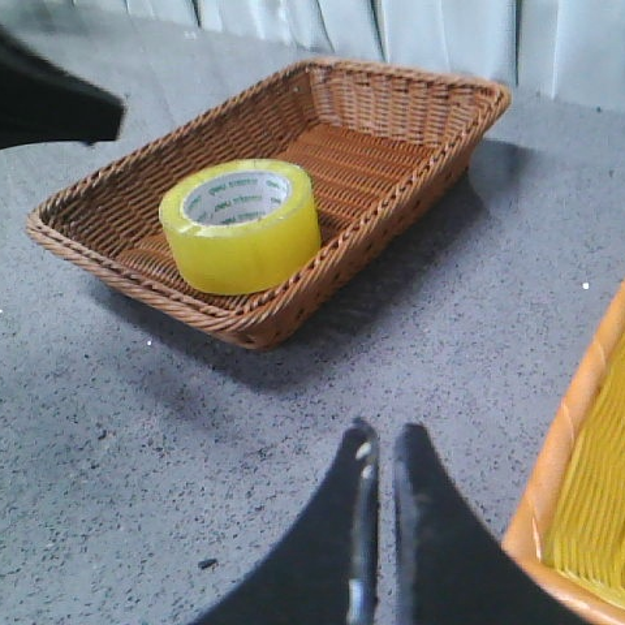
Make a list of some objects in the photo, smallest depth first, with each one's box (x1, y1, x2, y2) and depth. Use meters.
1. yellow tape roll: [159, 159, 320, 294], 0.429 m
2. brown wicker basket: [27, 59, 509, 349], 0.603 m

